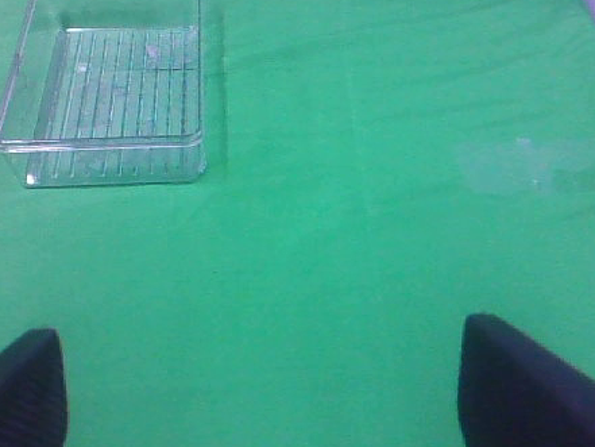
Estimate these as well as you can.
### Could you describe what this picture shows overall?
The view looks down on a mostly bare green surface with some faint creases. A clear, see-through rack or tray with a row of parallel bars sits in the upper left. Two dark, blurry shapes, likely the gripper's fingers, poke in at the lower left and lower right corners.

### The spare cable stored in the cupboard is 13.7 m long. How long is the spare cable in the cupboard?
13.7 m

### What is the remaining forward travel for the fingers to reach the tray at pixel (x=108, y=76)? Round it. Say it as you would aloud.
Forty-three centimetres.

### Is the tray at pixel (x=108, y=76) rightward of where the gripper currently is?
No.

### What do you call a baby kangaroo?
A joey

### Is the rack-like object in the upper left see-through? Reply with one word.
Yes

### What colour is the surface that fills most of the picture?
Green

